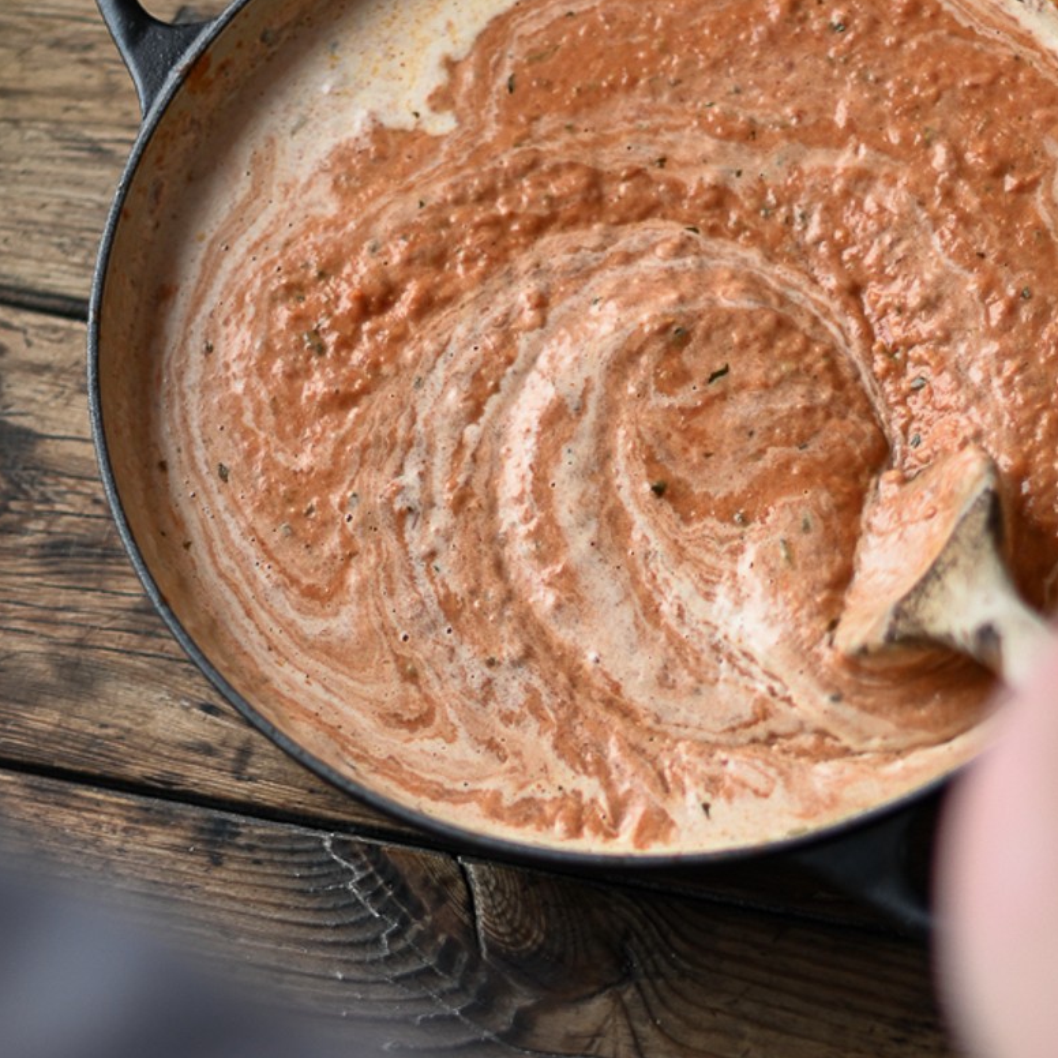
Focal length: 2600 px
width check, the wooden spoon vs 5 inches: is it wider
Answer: nope
